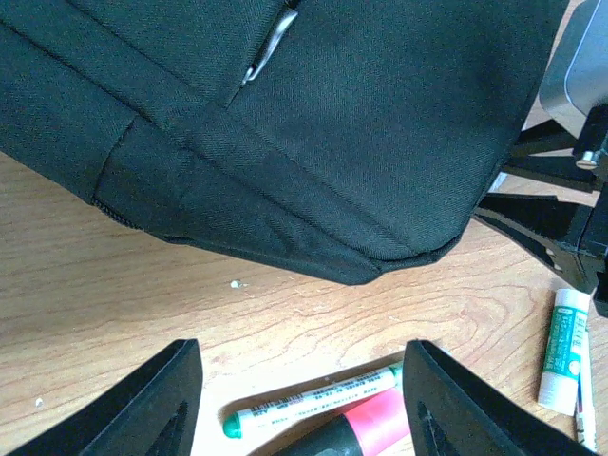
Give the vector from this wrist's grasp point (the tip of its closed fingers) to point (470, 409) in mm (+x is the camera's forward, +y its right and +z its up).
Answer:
(-36, 27, 5)

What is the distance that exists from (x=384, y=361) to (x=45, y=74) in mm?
205

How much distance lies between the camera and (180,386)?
0.080 meters

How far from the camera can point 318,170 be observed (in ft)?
0.445

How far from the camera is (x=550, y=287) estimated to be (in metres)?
0.272

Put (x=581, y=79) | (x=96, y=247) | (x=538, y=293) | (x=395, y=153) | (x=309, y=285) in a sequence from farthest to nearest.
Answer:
1. (x=538, y=293)
2. (x=309, y=285)
3. (x=96, y=247)
4. (x=395, y=153)
5. (x=581, y=79)

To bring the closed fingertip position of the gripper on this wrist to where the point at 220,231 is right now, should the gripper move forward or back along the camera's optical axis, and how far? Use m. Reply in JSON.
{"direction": "forward", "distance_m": 0.038}

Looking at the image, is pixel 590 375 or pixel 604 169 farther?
pixel 590 375

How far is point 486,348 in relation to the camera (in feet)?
0.793

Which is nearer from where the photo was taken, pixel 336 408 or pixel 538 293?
pixel 336 408

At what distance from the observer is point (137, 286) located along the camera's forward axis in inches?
6.78

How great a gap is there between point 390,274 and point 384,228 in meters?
0.089

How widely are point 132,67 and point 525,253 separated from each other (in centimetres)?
27.2

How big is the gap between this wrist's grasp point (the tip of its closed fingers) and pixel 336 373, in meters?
0.117

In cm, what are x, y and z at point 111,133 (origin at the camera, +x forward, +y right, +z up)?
(12.2, -6.2, 3.2)

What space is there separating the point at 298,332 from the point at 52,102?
0.482ft

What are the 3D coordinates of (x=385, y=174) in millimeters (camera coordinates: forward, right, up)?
(141, 32, 21)

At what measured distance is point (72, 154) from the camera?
0.122 metres

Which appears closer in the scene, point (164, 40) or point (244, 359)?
point (164, 40)

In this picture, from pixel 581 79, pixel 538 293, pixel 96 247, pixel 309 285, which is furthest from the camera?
pixel 538 293

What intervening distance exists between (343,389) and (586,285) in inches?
5.06

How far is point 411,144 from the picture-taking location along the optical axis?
0.143 metres

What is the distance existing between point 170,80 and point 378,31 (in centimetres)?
7.7

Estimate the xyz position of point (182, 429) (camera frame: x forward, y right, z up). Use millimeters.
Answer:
(82, -26, -45)

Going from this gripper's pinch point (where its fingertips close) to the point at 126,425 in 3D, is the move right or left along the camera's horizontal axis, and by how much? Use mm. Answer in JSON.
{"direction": "left", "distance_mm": 28}

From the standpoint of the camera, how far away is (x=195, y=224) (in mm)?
131

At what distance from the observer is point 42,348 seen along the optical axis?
0.155 metres
